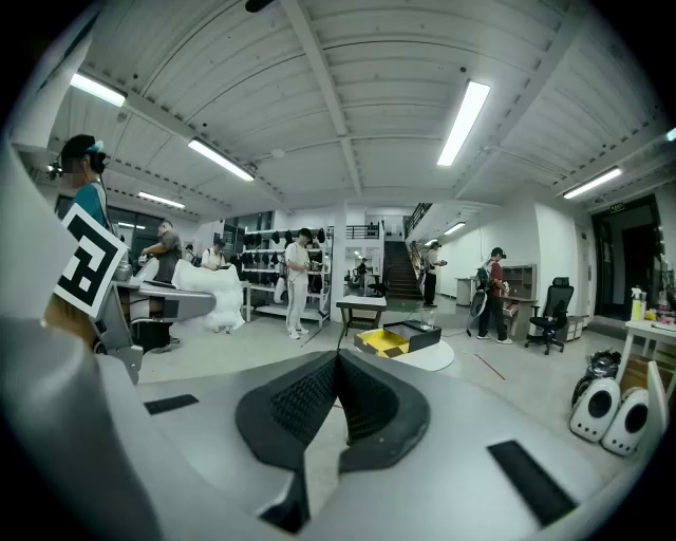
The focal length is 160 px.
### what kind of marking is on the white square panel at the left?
It has a thick black square border with a blocky black-and-white pattern inside, like a fiducial marker.

### What's the range from the camera to point (297, 173) in feet? Roughly is fine. Answer in JSON.
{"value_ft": 9}

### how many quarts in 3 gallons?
12 quarts

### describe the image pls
A fisheye view past a gripper's dark textured jaws shows a bright white workshop with several people standing around, shelves of dark items, a staircase, an office chair and a low table with a black and yellow container.

### Guess how far point (301, 196) is from the lens. Report lengths in feet. Roughly is fine. Answer in JSON.
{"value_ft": 11}

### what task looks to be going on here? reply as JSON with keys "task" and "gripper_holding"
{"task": "unclear; several people are standing or working around a workshop while the gripper faces the room", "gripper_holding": null}

